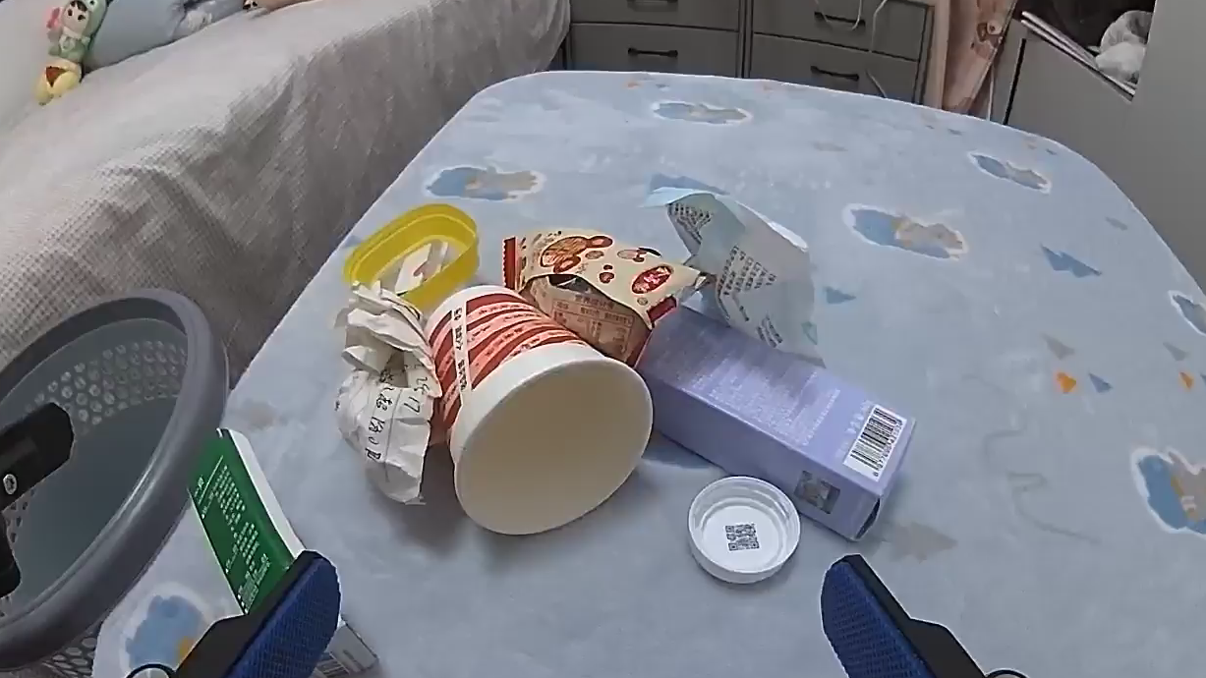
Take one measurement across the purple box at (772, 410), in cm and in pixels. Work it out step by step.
Actual span ~ 5.2 cm
Endpoints: (736, 474), (802, 360)
Apparent span = sqrt((802 - 736)**2 + (474 - 360)**2) = 132 px
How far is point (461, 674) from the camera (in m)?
0.183
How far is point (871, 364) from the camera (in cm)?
27.1
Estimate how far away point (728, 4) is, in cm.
124.4
